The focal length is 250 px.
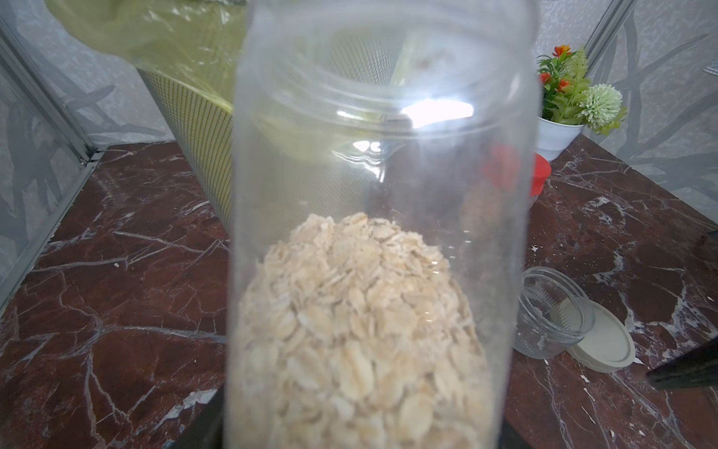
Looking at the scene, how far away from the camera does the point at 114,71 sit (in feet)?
1.477

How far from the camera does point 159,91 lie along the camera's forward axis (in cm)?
18.3

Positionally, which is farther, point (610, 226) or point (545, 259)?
point (610, 226)

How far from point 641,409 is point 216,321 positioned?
0.481 metres

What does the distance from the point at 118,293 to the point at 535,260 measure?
577 millimetres

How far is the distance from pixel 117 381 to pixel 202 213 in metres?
0.221

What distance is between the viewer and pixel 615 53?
2.075 feet

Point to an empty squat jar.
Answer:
(551, 315)

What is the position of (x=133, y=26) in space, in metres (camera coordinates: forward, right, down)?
(0.125, -0.112, -0.092)

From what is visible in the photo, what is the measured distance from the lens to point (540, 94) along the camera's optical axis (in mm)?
469

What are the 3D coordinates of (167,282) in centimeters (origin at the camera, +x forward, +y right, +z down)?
(32.3, -24.4, 7.2)

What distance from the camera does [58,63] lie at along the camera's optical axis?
0.423m

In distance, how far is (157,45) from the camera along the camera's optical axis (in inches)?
5.11

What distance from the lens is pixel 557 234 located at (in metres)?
0.429

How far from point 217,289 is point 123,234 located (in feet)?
0.583

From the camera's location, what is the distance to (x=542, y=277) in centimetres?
30.0

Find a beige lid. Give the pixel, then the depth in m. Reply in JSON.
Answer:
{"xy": [606, 341], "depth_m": 0.300}

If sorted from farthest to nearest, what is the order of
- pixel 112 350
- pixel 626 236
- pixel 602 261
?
1. pixel 626 236
2. pixel 602 261
3. pixel 112 350

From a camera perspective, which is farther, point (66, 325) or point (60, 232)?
point (60, 232)
